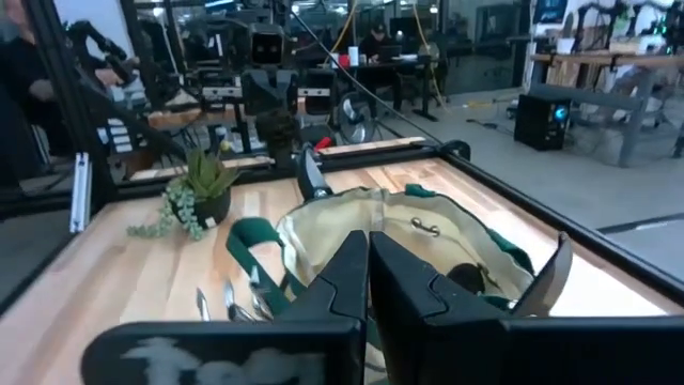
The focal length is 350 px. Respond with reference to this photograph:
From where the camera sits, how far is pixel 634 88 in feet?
9.195

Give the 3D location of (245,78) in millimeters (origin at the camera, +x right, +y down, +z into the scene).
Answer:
(-118, -139, 434)

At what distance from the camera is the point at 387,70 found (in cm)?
443.4

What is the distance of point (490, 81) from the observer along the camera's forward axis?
4.833 meters

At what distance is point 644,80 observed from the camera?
2.683 meters

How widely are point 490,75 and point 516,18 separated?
761 mm

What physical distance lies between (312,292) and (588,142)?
3.863 meters

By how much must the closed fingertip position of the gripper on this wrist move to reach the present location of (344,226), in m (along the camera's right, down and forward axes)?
(-0.006, 0.015, 0.215)

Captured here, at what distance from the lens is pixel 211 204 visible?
548mm

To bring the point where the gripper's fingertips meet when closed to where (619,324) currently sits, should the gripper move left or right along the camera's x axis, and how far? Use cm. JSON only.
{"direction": "right", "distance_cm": 1.8}

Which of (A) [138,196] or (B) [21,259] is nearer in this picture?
(B) [21,259]

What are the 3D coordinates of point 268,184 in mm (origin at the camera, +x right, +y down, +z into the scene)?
(-150, -12, 736)

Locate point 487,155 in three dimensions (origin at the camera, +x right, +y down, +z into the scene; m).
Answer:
(1.373, -0.323, 3.240)

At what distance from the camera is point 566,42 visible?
3.314m

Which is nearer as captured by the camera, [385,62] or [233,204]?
[233,204]

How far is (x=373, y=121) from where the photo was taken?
12.494 ft

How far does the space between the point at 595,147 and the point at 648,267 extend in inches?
132.10

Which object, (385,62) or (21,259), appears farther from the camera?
(385,62)

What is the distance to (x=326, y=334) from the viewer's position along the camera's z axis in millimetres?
35

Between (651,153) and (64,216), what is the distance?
384.0cm

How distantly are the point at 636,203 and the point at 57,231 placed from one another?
294.8 cm

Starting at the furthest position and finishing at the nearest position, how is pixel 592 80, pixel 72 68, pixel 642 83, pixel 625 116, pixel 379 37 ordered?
pixel 379 37, pixel 592 80, pixel 625 116, pixel 642 83, pixel 72 68

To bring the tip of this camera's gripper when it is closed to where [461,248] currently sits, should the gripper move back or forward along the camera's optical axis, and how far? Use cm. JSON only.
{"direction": "forward", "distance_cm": 16.2}

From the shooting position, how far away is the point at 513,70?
4.818 m

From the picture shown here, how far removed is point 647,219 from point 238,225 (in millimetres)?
2647

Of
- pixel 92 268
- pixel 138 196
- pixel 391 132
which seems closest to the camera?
pixel 92 268

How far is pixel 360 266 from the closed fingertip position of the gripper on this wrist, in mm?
30
